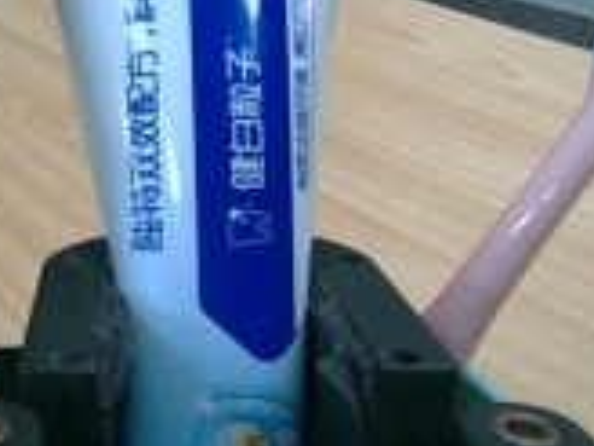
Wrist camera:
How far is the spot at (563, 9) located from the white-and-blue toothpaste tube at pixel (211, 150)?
1.628 metres.
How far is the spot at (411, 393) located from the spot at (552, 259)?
0.223 metres.
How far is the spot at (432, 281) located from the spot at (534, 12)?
1.461 metres.
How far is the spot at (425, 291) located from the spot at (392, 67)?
0.148 metres.
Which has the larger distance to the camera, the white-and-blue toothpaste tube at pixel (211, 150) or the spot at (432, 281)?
The spot at (432, 281).
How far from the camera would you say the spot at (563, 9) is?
1.587 metres.
